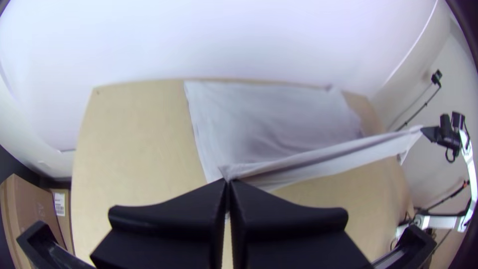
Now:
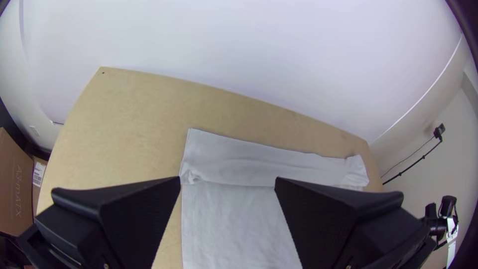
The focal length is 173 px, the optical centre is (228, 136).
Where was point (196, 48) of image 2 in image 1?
[181, 45]
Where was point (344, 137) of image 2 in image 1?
[343, 96]
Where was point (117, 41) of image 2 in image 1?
[103, 59]
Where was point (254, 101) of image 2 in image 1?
[248, 81]
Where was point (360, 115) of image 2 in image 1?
[354, 72]
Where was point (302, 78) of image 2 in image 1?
[290, 49]
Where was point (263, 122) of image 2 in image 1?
[261, 99]
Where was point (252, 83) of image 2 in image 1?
[243, 65]
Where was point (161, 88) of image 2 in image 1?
[157, 91]
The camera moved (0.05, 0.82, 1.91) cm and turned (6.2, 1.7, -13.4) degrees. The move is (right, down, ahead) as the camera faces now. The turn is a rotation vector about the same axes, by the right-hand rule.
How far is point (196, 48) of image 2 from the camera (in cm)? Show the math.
Match in image 1: (181, 45)
Lens distortion: too large to triangulate
Depth by eye ≈ 36.5 cm
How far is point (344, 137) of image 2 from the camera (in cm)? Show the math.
Match in image 1: (343, 96)
Lens distortion: too large to triangulate
Depth by eye ≈ 62.6 cm
